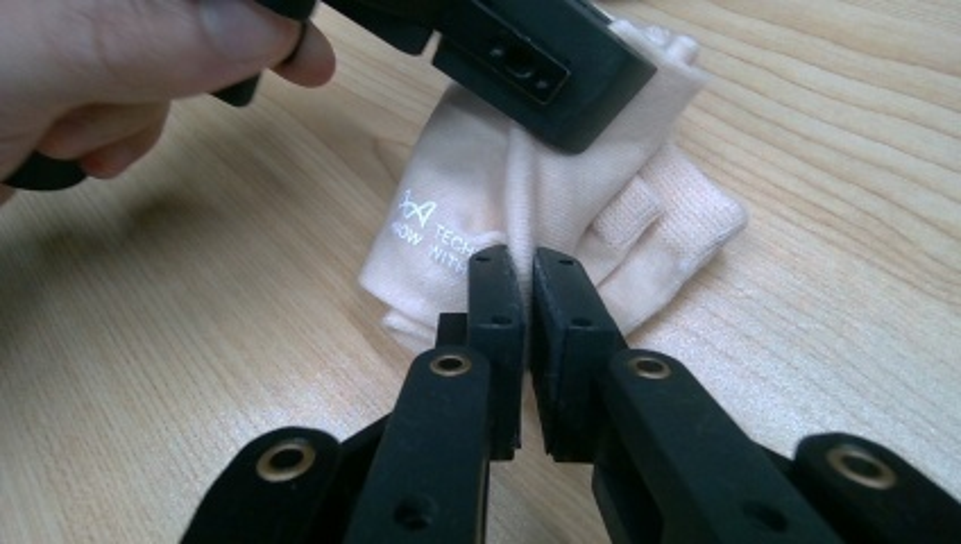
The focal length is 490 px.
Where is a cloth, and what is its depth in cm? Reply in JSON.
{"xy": [492, 189], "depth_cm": 9.9}
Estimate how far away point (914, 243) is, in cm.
11.2
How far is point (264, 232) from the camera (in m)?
0.147
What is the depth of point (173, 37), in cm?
7.5
